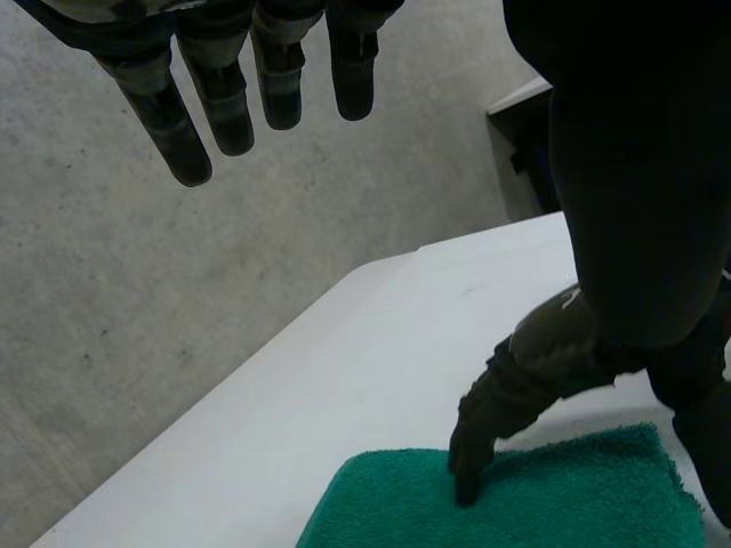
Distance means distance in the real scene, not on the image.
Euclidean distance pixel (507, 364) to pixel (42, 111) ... 0.698 metres
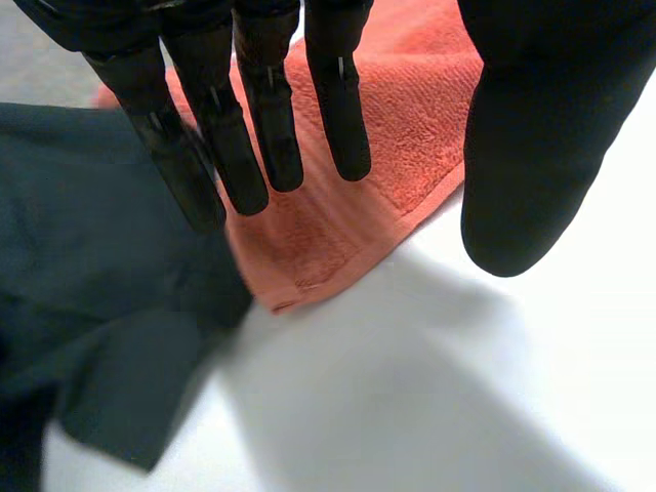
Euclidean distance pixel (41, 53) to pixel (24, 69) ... 0.031 metres
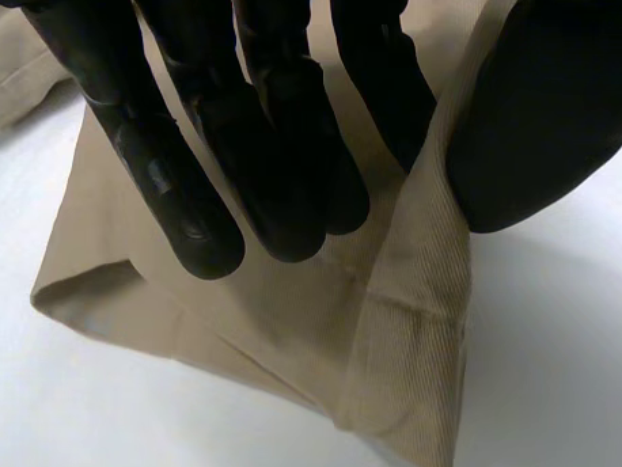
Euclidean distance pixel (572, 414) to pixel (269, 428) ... 0.097 metres
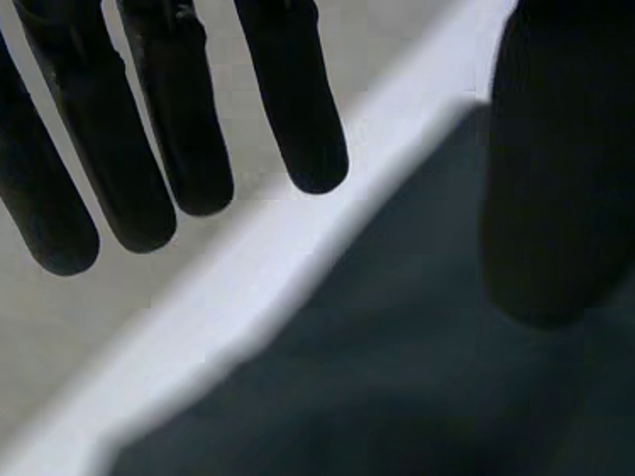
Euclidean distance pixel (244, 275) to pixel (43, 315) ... 0.224 metres
